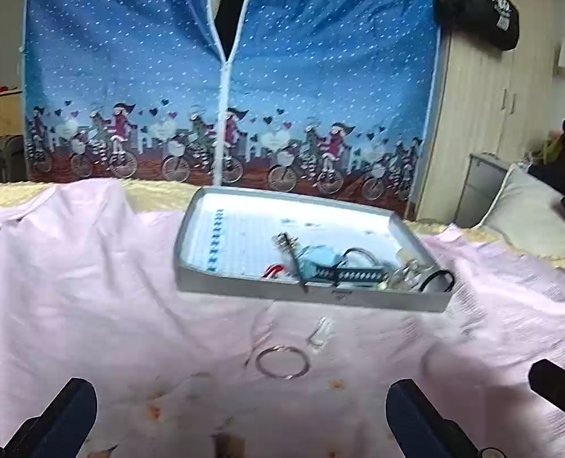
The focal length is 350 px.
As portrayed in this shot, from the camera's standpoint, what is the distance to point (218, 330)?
31.2cm

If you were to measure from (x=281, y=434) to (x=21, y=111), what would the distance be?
141.6cm

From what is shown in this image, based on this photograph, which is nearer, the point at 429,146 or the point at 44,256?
the point at 44,256

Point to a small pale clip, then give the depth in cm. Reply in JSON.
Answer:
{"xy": [319, 333], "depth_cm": 33.1}

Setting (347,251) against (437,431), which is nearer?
(437,431)

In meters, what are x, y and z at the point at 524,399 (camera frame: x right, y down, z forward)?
(0.261, 0.160, 0.261)

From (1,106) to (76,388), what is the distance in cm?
161.8

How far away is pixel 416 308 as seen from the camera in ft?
1.31

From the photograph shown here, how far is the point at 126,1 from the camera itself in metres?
0.90

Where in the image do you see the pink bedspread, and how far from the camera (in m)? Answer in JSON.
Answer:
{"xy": [22, 308], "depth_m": 0.225}

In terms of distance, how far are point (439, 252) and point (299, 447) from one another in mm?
448

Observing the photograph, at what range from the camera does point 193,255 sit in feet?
1.40

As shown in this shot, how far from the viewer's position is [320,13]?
1.02 metres

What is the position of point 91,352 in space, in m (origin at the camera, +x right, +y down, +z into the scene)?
(-0.145, 0.091, 0.220)

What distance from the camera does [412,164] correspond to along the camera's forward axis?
1307mm

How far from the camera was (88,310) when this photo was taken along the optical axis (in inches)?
10.59

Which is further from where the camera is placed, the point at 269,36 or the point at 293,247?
the point at 269,36

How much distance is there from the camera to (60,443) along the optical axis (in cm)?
6.2

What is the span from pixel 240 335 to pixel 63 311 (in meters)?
0.17
